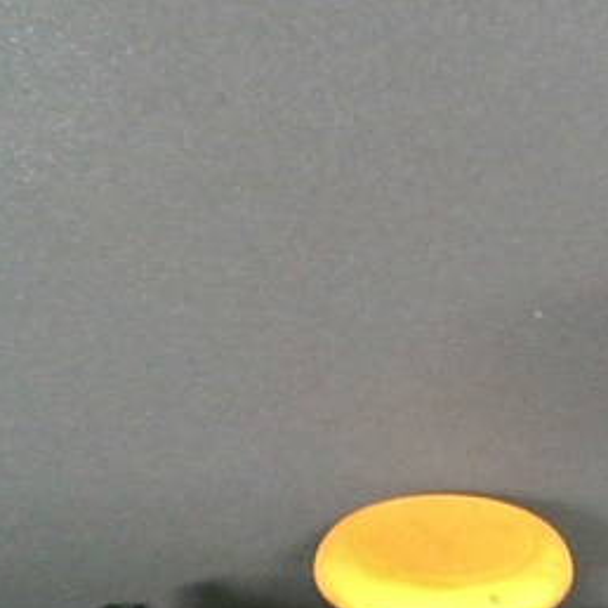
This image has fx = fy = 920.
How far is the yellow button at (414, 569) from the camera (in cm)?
14.0
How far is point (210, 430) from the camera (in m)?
0.15
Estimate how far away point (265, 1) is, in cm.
14.5
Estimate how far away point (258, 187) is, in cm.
15.0
